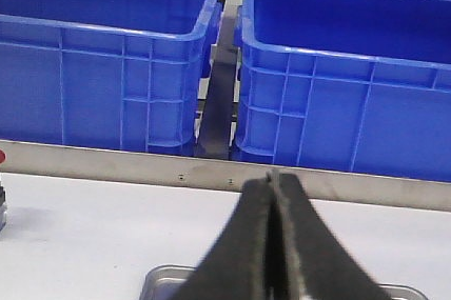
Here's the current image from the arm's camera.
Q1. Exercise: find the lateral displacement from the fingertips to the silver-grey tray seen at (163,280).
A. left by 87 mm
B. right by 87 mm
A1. A.

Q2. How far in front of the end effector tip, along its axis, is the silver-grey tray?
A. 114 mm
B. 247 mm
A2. B.

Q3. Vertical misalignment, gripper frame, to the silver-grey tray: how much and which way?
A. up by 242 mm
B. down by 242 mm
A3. B.

